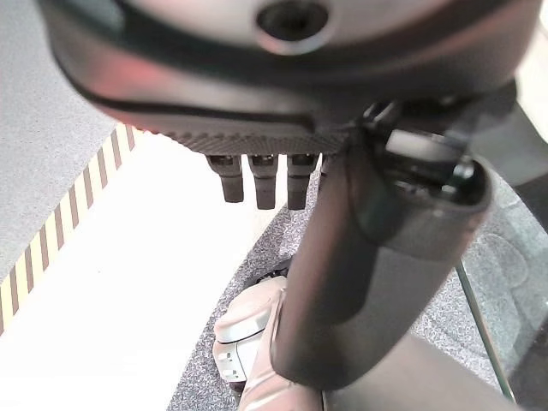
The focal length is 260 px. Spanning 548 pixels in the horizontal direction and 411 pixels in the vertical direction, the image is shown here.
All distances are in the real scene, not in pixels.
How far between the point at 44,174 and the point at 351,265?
2.967 feet

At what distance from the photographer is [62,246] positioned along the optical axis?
0.63 m

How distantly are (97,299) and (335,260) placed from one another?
0.73m

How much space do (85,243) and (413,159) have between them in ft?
2.56

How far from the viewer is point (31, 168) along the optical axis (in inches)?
26.54

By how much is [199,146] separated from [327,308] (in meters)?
0.06

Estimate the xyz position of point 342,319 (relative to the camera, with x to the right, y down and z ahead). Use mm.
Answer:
(13, 24, 61)

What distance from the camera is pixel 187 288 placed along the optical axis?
23.67 inches

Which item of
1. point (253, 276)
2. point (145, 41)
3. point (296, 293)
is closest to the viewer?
point (145, 41)

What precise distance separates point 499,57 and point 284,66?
40mm

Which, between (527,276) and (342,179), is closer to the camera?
(342,179)

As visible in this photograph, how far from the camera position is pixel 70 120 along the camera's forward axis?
689 mm

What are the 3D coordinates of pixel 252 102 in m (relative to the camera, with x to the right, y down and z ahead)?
(-0.007, -0.023, 0.052)

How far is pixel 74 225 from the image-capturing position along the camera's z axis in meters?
0.64

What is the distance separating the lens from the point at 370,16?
0.136 feet

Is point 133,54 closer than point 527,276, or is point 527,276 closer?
point 133,54

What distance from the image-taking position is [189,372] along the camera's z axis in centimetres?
56.6

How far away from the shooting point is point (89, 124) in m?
0.69

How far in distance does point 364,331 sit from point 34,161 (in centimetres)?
93.9

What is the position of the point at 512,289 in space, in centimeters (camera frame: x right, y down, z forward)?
(53.5, 17.5, 61.5)

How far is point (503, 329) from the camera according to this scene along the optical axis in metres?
0.60

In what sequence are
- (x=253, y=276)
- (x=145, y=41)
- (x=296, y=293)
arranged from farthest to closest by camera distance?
1. (x=253, y=276)
2. (x=296, y=293)
3. (x=145, y=41)

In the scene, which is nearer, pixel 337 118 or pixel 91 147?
pixel 337 118
